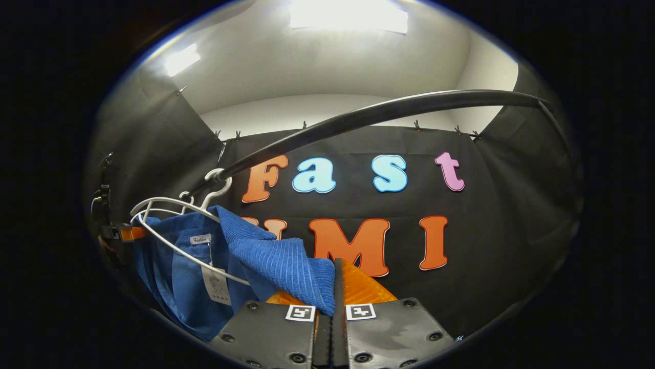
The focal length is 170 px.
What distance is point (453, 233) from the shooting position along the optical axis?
2.099 feet

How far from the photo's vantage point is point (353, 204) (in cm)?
79.8

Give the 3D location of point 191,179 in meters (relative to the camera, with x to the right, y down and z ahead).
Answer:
(-0.975, -0.073, 0.850)

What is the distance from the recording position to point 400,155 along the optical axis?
36.00 inches

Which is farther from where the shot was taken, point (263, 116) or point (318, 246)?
point (263, 116)

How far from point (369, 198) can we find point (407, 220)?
230mm

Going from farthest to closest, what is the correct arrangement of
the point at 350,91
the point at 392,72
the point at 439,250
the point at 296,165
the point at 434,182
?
the point at 350,91
the point at 392,72
the point at 296,165
the point at 434,182
the point at 439,250

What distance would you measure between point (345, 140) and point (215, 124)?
6.778 feet

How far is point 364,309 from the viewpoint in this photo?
6.0 cm

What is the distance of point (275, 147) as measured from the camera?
173 mm

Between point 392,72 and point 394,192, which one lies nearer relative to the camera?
point 394,192

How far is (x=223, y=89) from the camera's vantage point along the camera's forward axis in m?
1.559

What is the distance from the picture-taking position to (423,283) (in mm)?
558

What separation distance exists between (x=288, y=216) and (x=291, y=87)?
1943 millimetres

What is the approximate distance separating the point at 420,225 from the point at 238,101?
9.033 feet

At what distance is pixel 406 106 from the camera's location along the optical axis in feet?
0.352

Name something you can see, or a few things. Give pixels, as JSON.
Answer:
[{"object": "ceiling light", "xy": [348, 15]}]

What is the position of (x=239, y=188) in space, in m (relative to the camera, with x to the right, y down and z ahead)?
(-0.578, 0.005, 0.942)
